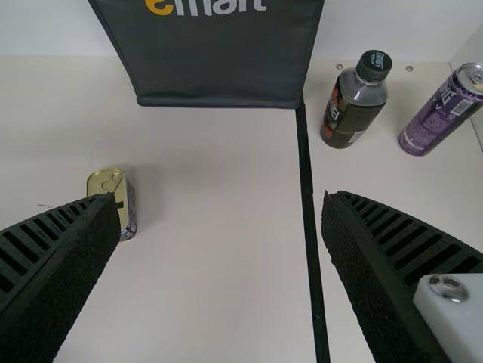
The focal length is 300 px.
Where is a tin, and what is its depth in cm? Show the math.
Location: (111, 181)
Endpoints: (97, 172), (137, 227)
Span in the image = √((137 - 97)² + (227 - 172)²) = 68 px
Actual span ≈ 10.0 cm
Depth = focal length · actual span / span in the image = 300 · 10.0 / 68 = 44.1 cm
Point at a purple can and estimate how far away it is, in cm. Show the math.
Location: (458, 98)
Endpoints: (432, 96), (460, 123)
Span in the image = √((460 - 432)² + (123 - 96)²) = 39 px
Actual span ≈ 5.4 cm
Depth = focal length · actual span / span in the image = 300 · 5.4 / 39 = 41.5 cm
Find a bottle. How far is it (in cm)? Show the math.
Location: (359, 92)
Endpoints: (333, 89), (380, 108)
Span in the image = √((380 - 333)² + (108 - 89)²) = 51 px
Actual span ≈ 7.2 cm
Depth = focal length · actual span / span in the image = 300 · 7.2 / 51 = 42.4 cm
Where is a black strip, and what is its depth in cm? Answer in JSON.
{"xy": [319, 318], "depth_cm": 39.7}
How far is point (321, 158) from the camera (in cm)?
50.4
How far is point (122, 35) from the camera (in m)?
0.418
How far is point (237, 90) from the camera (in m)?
0.518
